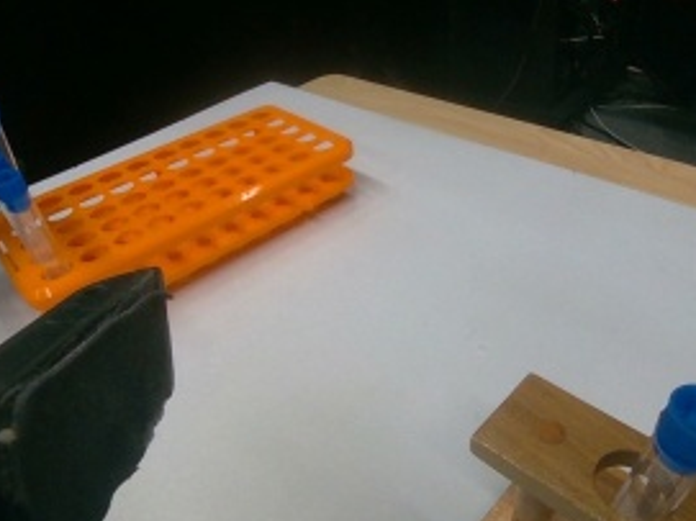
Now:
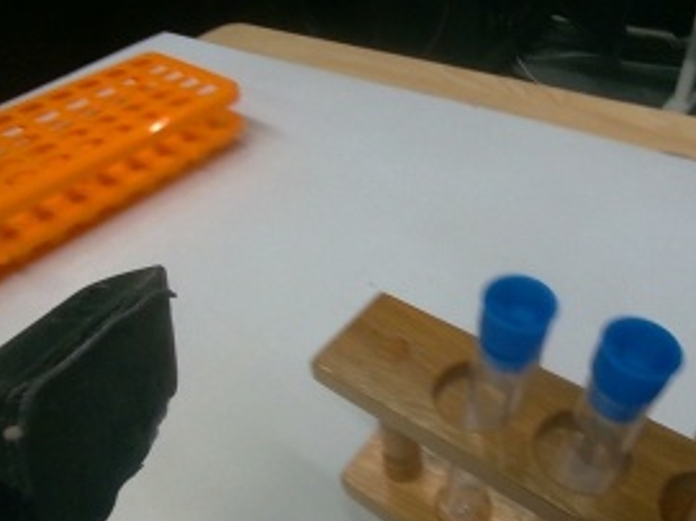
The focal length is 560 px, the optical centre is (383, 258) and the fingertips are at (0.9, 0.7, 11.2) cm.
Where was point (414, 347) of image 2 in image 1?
[569, 431]
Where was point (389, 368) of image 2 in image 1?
[547, 450]
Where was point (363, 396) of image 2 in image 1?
[525, 476]
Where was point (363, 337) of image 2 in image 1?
[519, 416]
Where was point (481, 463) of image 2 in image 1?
out of view
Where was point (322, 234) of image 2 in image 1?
[431, 293]
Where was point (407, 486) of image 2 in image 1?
out of view
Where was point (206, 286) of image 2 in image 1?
[324, 336]
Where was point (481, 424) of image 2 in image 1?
[643, 516]
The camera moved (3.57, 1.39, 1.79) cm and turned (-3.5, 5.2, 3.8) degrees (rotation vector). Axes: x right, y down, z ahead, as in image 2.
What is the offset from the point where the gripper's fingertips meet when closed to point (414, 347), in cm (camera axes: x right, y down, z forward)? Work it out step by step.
Match in image 1: (569, 431)
Lens distortion: small
Corrected for the turn = (569, 431) rotated by (3.5, -5.2, -3.8) degrees = (521, 380)
Shift in x = 521 - 414 = 107 px
Pixels from centre = 521 - 383 = 138 px
Depth = (focal length * move right - pixels from centre * move ahead) / shift = (560 * 3.57 - 138 * 1.79) / 107 = (1999.2 - 247.02) / 107 = 1752.18 / 107 = 16.4 cm
Right of the camera = (x - centre x) * depth / focal length = (414 - 383) * 16.4 / 560 = 0.9 cm
Down from the camera = (y - centre y) * depth / focal length = (347 - 258) * 16.4 / 560 = 2.6 cm
From the fingertips = (right, down, depth) - fingertips = (0.9, 2.6, 16.4) - (0.9, 0.7, 11.2) = (0.0, 1.9, 5.2) cm
If I closed now, would that point be between the fingertips? no
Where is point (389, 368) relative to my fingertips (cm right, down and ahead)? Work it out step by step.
Match in image 1: (547, 450)
Lens distortion: small
Corrected for the turn = (547, 450) rotated by (3.5, -5.2, -3.8) degrees = (501, 400)
Shift in x = 501 - 389 = 112 px
Pixels from centre = 501 - 383 = 118 px
Depth = (focal length * move right - pixels from centre * move ahead) / shift = (560 * 3.57 - 118 * 1.79) / 112 = (1999.2 - 211.22) / 112 = 1787.98 / 112 = 16.0 cm
Right of the camera = (x - centre x) * depth / focal length = (389 - 383) * 16.0 / 560 = 0.2 cm
Down from the camera = (y - centre y) * depth / focal length = (368 - 258) * 16.0 / 560 = 3.1 cm
From the fingertips = (right, down, depth) - fingertips = (0.2, 3.1, 16.0) - (0.9, 0.7, 11.2) = (-0.7, 2.4, 4.8) cm
If I closed now, would that point be between the fingertips? no
